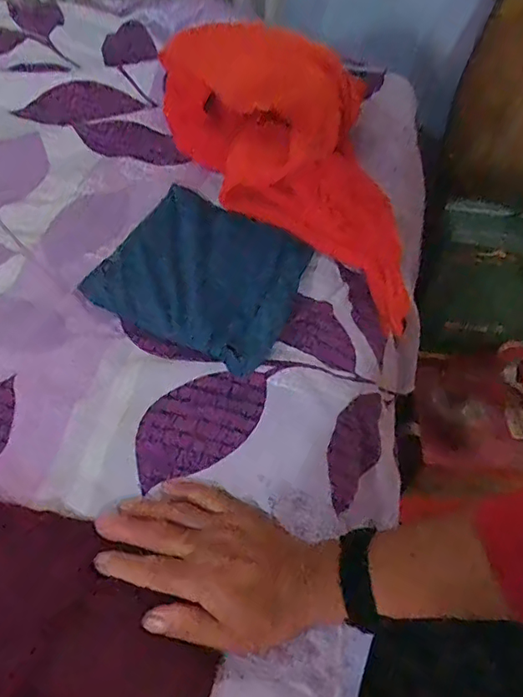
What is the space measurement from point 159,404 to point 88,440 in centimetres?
6.6

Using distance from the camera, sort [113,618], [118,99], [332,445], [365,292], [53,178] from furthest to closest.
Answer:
1. [118,99]
2. [53,178]
3. [365,292]
4. [332,445]
5. [113,618]

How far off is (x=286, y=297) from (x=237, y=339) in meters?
0.071

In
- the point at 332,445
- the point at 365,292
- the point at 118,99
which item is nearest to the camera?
the point at 332,445

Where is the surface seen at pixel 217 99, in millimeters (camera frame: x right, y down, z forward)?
(-50, -283, 622)

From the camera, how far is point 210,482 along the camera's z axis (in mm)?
448

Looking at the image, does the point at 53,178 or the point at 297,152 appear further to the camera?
the point at 53,178

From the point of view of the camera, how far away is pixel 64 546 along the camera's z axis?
0.408 metres

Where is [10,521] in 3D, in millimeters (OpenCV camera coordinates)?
(-192, 132, 417)

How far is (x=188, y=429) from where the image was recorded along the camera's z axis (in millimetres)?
466

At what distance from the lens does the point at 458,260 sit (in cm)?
86.0

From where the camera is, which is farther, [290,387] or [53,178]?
[53,178]

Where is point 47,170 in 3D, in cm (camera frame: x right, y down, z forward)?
(-24.9, -20.7, 63.4)

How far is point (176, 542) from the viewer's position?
40.1 cm

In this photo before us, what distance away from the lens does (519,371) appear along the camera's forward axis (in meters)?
0.910

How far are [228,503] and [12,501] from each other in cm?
16.9

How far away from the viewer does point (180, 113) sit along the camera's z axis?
0.614m

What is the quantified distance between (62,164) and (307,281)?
1.094 ft

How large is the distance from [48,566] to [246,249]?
12.75 inches

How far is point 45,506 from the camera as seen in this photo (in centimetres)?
42.7

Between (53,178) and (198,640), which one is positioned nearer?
(198,640)

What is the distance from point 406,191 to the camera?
31.78 inches

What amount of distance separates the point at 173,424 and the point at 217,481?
62 mm
